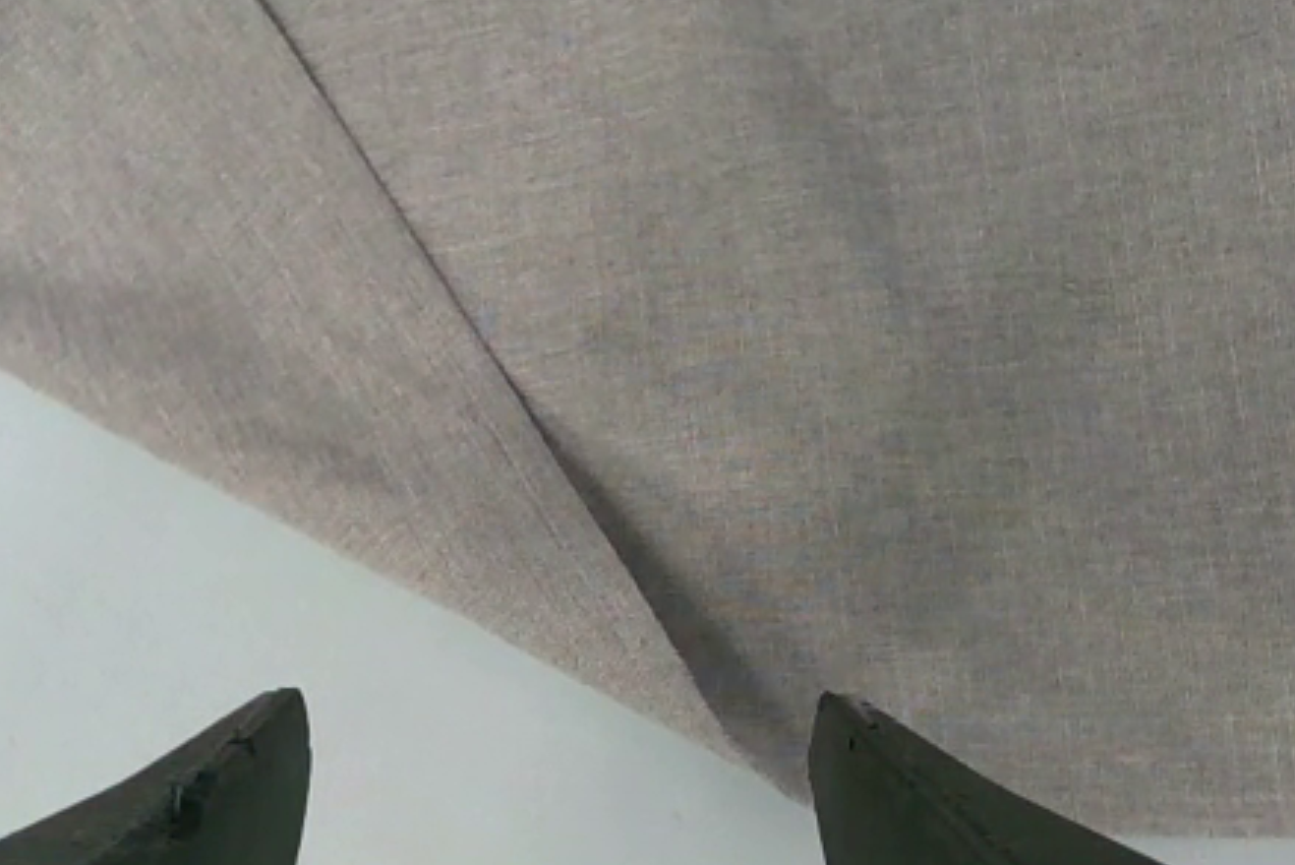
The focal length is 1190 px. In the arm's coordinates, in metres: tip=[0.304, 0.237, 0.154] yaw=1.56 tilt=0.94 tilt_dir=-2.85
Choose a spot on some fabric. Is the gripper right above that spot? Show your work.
Fabric: at (780, 284)
Spot straight below the gripper: (789, 626)
Offset right in the picture ≈ -0.002 m
Offset up in the picture ≈ 0.081 m
Picture right, in the arm's axes = (cos(yaw), sin(yaw)) = (cos(1.56), sin(1.56)) = (0.011, 1.000)
Picture up, in the arm's axes = (-sin(yaw), cos(yaw)) = (-1.000, 0.011)
Move = offset right * picture right + offset up * picture up = -0.002 * (0.011, 1.000) + 0.081 * (-1.000, 0.011) = (-0.081, -0.001) m
Goal = tip + move = (0.304, 0.237) + (-0.081, -0.001) = (0.223, 0.236) m
Distance to move = sqrt((-0.081)^2 + (-0.001)^2) = 0.081 m
Lined up (within 0.02 m)? 0.081 >= 0.02, so no
